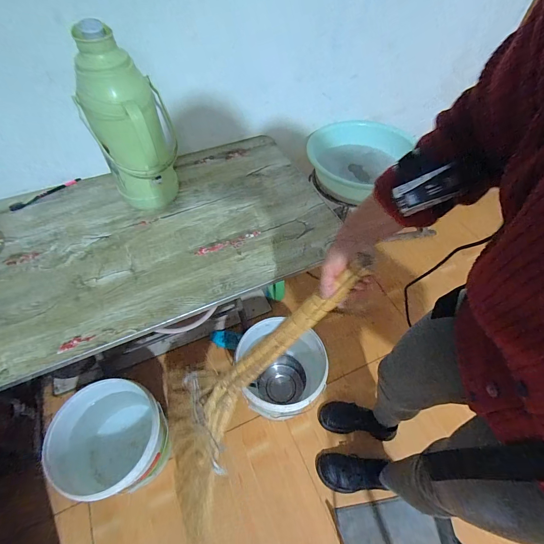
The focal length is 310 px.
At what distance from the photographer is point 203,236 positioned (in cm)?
79.7

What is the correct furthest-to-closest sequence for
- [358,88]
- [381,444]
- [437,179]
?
[358,88]
[381,444]
[437,179]

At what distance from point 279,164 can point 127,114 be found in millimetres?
472

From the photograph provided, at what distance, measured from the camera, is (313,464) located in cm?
99.1

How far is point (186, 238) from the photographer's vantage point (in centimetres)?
79.1

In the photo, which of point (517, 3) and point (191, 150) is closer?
point (191, 150)

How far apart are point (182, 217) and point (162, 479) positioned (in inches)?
30.84

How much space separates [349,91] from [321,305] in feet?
3.100

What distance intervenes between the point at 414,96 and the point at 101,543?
1.807m

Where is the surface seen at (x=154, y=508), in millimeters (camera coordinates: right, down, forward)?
(-341, 684, 905)

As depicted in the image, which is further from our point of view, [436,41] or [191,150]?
[436,41]

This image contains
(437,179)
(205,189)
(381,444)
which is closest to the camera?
(437,179)

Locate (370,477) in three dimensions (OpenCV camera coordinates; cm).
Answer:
(27.9, 58.4, 88.9)

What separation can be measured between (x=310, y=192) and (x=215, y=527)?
0.974 m

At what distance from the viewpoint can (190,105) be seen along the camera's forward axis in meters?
0.929

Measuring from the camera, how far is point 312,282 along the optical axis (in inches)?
49.24

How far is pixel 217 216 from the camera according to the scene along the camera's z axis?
0.847 meters

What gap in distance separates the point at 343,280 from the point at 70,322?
56.6cm

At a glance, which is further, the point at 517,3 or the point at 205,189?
the point at 517,3

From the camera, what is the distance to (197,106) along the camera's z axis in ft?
3.084

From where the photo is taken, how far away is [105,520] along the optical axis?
34.62 inches

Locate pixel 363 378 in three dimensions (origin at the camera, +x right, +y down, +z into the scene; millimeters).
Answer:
(334, 389, 1143)

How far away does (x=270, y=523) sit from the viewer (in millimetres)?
894
